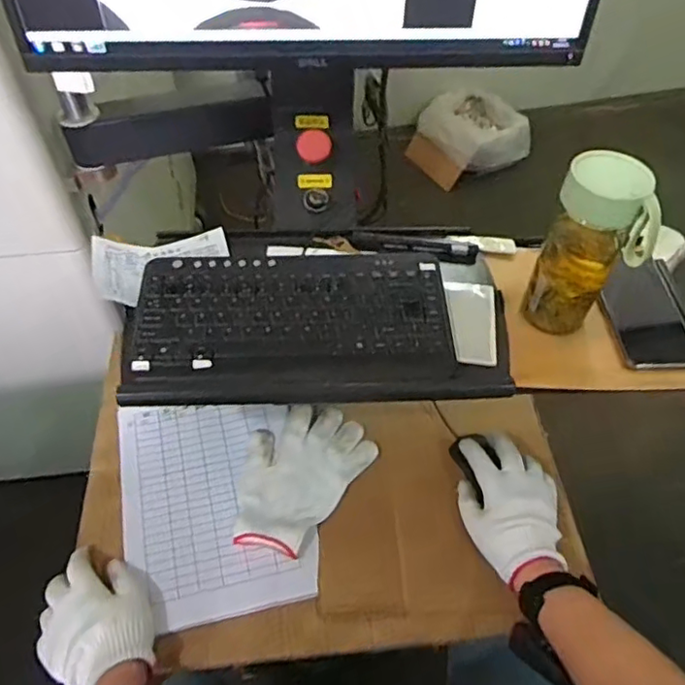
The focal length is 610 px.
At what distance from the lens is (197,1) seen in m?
0.556

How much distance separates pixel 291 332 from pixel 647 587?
4.684 feet

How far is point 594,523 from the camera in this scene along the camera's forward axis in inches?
65.89

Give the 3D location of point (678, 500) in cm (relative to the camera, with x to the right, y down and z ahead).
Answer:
(85.0, 39.8, 153.9)

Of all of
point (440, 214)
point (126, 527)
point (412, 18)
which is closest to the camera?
point (412, 18)

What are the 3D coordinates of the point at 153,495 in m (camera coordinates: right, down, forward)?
(-0.220, 0.178, 0.709)

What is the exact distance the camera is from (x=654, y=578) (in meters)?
1.558

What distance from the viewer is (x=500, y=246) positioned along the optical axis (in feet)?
2.332

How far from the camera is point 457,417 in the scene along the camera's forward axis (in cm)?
76.8

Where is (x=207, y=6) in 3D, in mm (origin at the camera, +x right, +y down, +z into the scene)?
(-124, -309, 559)

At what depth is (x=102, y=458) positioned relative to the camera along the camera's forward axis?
739 mm

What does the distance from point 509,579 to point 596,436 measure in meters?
1.222

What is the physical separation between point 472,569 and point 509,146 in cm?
165.7

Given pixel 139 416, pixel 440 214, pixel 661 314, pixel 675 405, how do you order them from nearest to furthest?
pixel 139 416
pixel 675 405
pixel 661 314
pixel 440 214

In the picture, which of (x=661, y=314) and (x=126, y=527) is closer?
(x=126, y=527)

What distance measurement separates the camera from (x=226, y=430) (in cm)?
76.0

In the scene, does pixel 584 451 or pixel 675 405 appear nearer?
pixel 675 405

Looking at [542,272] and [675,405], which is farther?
[675,405]

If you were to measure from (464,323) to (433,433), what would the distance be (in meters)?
0.185

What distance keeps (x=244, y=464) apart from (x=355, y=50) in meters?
0.471

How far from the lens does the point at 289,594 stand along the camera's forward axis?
649 mm

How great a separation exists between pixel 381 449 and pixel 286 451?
115 mm

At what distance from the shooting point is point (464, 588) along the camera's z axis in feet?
2.140
